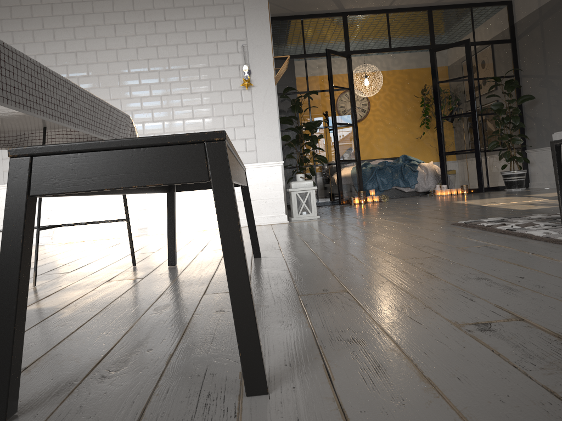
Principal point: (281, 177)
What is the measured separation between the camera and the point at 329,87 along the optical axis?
7112 millimetres

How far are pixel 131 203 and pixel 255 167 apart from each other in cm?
123

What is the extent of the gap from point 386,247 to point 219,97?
273 cm

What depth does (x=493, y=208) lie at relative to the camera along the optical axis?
431 cm

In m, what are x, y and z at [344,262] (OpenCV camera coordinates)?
(0.27, 0.37, 2.09)

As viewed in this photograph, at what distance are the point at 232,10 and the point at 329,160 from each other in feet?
11.1

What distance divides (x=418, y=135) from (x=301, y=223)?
6591mm

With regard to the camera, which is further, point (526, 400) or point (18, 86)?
point (18, 86)

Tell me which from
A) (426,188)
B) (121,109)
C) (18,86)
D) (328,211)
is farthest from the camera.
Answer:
(426,188)

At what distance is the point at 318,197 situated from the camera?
24.6ft

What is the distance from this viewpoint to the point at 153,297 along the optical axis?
66.3 inches

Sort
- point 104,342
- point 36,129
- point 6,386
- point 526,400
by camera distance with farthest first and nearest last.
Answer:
point 36,129
point 104,342
point 6,386
point 526,400

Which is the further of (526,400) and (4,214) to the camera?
(4,214)

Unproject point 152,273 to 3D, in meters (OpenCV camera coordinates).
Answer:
(-0.59, 0.44, 2.23)

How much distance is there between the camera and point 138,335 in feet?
4.07

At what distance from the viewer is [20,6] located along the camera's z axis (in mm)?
4597

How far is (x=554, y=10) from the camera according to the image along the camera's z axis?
6.70 metres

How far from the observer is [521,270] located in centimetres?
162

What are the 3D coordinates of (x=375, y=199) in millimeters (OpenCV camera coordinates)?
(1388, 323, 7161)

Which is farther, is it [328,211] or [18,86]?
[328,211]

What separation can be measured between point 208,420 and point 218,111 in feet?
13.4

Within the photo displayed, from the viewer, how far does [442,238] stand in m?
2.57

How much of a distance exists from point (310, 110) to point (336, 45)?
43.3 inches
